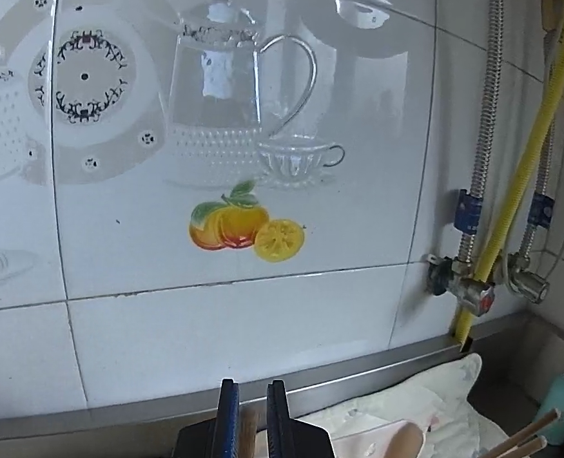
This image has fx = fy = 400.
<question>Estimate the camera's range to pixel x=160, y=33. Reply in plain English.</question>
<answer>Depth: 9.7in.</answer>
<question>Relative to the camera, is pixel x=381, y=219 nearer than pixel x=385, y=42? Answer yes or no.</question>
<answer>No</answer>
<question>Estimate the camera's range to pixel x=443, y=372. Reply in plain English.</question>
<answer>17.6in, roughly.</answer>
<question>Where along the depth axis is pixel x=344, y=197, counting from the camera? Reply in plain English.</question>
<answer>The camera is 13.8in from pixel x=344, y=197.</answer>
<question>depth check: pixel x=190, y=383 beyond pixel x=263, y=56? Answer yes or no.</question>
<answer>Yes</answer>
